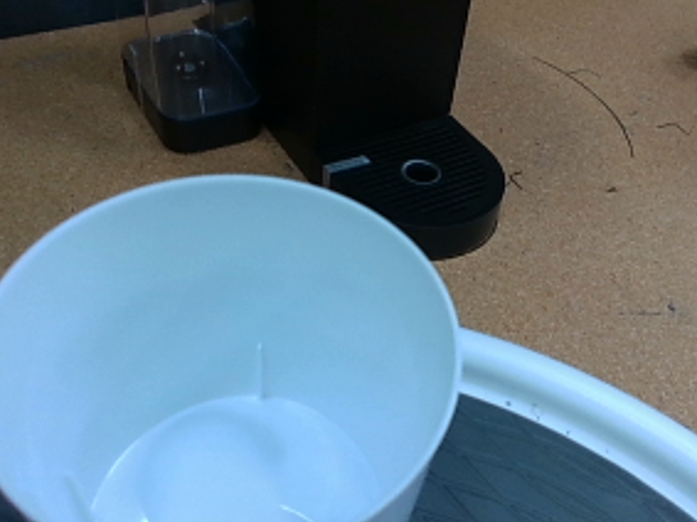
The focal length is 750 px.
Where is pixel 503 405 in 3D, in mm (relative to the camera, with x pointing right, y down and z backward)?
(42, 39, -205)

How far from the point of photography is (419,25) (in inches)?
19.61

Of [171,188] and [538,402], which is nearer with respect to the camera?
[171,188]

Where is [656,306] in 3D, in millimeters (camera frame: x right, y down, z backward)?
(198, 29, -480)

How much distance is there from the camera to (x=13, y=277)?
120 mm

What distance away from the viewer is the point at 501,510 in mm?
184

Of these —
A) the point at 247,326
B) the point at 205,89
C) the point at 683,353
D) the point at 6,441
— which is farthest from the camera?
the point at 205,89

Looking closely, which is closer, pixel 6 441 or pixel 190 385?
pixel 6 441

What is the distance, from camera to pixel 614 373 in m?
0.439

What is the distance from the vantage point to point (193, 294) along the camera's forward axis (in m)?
0.156

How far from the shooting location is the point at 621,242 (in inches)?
20.60

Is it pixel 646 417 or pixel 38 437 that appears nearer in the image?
pixel 38 437

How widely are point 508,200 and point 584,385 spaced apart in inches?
14.23

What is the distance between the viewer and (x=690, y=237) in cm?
53.2

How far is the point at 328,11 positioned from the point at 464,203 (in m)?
0.148

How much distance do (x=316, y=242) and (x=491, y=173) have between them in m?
0.394

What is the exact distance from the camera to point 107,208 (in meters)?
0.132

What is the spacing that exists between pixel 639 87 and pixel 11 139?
523 millimetres

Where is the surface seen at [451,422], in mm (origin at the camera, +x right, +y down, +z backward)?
(28, 43, -201)

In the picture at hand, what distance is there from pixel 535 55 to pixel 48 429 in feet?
2.131

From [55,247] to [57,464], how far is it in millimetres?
45

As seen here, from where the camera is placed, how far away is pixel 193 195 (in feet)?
0.456

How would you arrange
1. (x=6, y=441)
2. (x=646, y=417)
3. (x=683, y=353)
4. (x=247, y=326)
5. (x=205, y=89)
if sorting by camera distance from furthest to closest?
(x=205, y=89) → (x=683, y=353) → (x=646, y=417) → (x=247, y=326) → (x=6, y=441)
